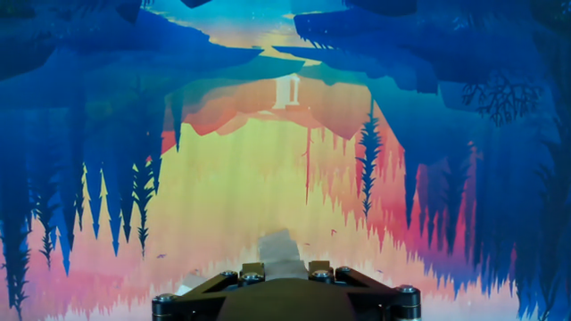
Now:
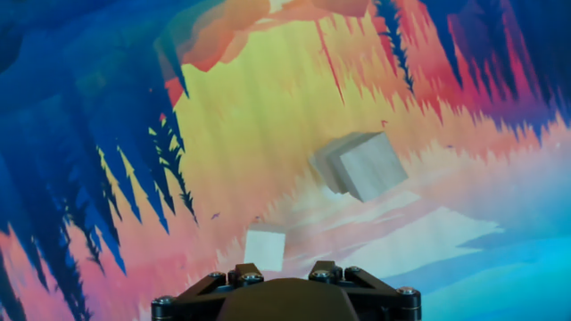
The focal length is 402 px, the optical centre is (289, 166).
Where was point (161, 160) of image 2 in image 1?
[133, 193]
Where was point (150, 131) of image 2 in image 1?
[133, 167]
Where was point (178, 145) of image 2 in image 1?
[153, 187]
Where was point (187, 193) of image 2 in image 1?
[145, 228]
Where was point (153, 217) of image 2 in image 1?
[109, 237]
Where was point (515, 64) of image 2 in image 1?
[460, 225]
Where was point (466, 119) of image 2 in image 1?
[401, 254]
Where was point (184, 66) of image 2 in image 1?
[184, 124]
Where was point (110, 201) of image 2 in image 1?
[77, 212]
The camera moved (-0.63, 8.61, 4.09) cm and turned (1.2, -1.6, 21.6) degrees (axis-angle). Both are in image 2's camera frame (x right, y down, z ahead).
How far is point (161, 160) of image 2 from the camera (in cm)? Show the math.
In image 1: (133, 193)
Lens distortion: small
Corrected for the turn = (133, 193) rotated by (-1.2, 1.6, -21.6) degrees = (167, 254)
Shift in y = 254 − 160 = 94 px
Pixels from centre = 254 − 166 = 88 px
Depth = (focal length × move down − pixels from centre × move ahead) ÷ shift = (402 × 8.61 − 88 × 4.09) ÷ 94 = (3461.22 − 359.92) ÷ 94 = 3101.3 ÷ 94 = 33.0 cm
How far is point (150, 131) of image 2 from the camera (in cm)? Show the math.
In image 1: (133, 167)
Lens distortion: small
Corrected for the turn = (133, 167) rotated by (-1.2, 1.6, -21.6) degrees = (158, 230)
Shift in y = 230 − 131 = 99 px
Pixels from centre = 230 − 166 = 64 px
Depth = (focal length × move down − pixels from centre × move ahead) ÷ shift = (402 × 8.61 − 64 × 4.09) ÷ 99 = (3461.22 − 261.76) ÷ 99 = 3199.46 ÷ 99 = 32.3 cm
